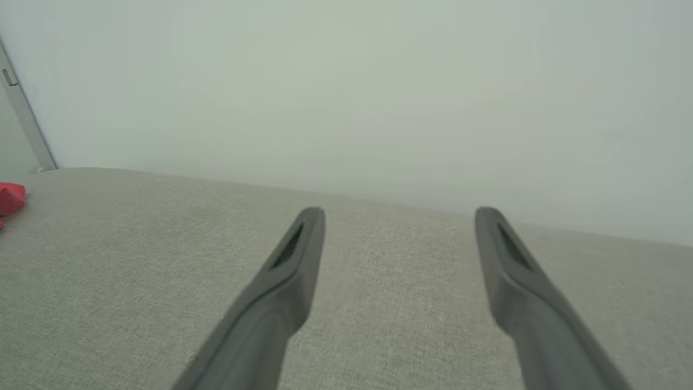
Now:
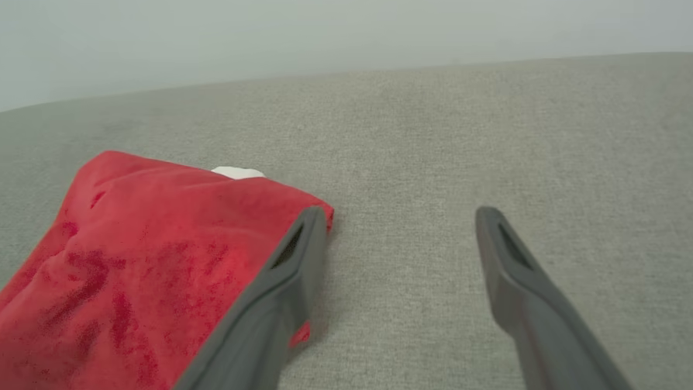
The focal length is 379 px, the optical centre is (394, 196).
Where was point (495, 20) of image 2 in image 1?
[556, 188]
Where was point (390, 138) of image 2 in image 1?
[465, 285]
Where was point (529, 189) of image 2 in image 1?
hidden
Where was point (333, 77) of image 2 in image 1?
[409, 211]
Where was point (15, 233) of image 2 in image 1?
[91, 294]
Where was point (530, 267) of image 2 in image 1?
on the gripper
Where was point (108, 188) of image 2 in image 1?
moved
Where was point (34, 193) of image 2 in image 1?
[117, 257]
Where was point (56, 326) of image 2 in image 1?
out of view
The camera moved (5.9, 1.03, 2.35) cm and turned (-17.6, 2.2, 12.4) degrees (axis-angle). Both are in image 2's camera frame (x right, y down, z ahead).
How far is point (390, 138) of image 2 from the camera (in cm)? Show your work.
Same point in image 1: (465, 285)
Lens distortion: small
Corrected for the turn = (465, 285) rotated by (17.6, -2.2, -12.4) degrees = (453, 152)
Parallax in x = 453 − 390 = 63 px
Pixels from centre = 453 − 394 = 59 px
Depth = (focal length × move right − pixels from centre × move ahead) / parallax = (379 × 5.9 − 59 × 2.35) / 63 = (2236.1 − 138.65) / 63 = 2097.45 / 63 = 33.3 cm
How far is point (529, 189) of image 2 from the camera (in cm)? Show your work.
Same point in image 1: hidden, so can't triangulate
Depth ≈ 27.0 cm
